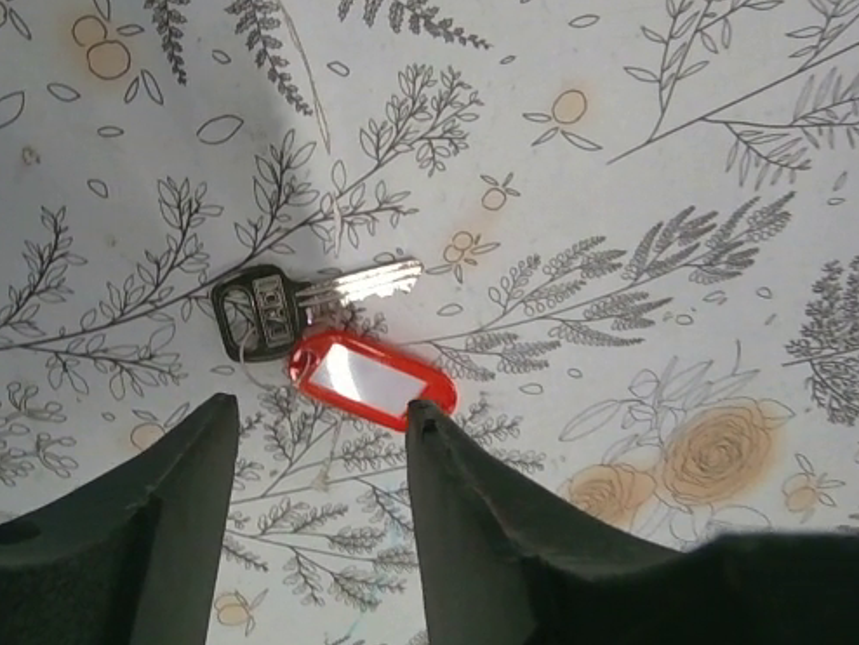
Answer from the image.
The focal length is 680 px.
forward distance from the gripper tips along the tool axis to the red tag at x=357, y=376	2.1 centimetres
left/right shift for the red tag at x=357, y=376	1.1 centimetres right
